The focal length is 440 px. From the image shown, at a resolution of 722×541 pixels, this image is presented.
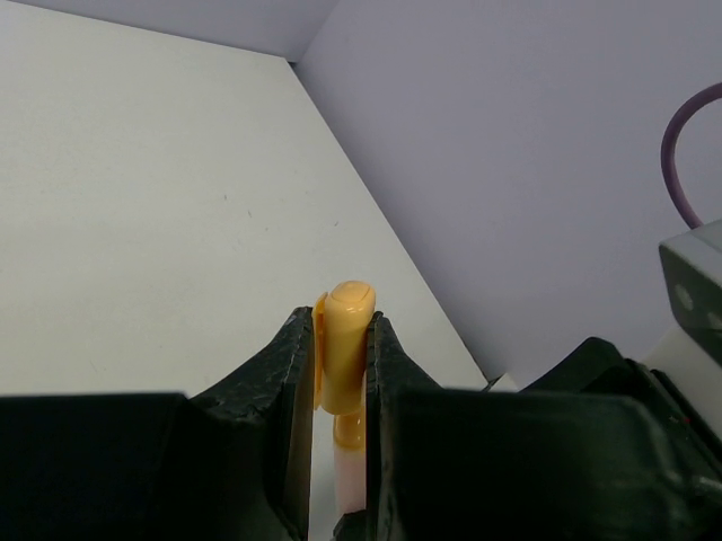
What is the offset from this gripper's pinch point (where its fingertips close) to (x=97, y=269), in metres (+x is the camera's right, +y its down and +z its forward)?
(-0.244, -0.021, 0.267)

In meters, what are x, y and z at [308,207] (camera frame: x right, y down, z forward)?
(-0.078, -0.099, 0.656)

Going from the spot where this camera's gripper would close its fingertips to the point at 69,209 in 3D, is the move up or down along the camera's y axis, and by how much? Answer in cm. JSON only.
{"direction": "up", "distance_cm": 8.1}

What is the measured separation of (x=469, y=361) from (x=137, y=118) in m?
0.586

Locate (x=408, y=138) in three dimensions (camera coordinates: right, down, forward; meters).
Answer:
(0.082, -0.235, 0.760)

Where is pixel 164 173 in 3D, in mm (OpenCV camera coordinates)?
(-234, -121, 523)

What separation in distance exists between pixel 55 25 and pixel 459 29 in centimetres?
54.4

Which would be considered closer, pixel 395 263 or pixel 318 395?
pixel 318 395

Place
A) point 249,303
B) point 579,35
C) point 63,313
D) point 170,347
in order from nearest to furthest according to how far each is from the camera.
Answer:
point 63,313, point 170,347, point 249,303, point 579,35

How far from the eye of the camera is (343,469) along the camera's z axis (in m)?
0.163

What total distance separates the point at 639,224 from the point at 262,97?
0.594 metres

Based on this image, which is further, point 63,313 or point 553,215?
point 553,215

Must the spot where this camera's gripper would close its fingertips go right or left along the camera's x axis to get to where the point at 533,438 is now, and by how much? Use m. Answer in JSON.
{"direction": "right", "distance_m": 0.019}

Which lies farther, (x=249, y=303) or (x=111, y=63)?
(x=111, y=63)

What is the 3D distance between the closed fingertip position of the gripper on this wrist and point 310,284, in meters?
0.435

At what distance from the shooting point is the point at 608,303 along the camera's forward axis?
62.4cm

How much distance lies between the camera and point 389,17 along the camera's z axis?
0.733 meters

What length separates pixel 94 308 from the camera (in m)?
0.398

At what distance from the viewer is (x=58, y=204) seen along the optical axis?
1.393ft

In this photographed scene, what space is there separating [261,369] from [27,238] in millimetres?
410

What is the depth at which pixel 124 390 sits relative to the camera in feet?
1.244

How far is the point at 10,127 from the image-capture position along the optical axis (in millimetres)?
434

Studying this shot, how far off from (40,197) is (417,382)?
1.531 ft

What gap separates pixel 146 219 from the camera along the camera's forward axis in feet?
1.563

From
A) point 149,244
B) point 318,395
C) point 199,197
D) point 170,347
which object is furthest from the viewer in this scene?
point 199,197

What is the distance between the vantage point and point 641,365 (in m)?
0.168

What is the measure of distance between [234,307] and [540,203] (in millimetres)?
458
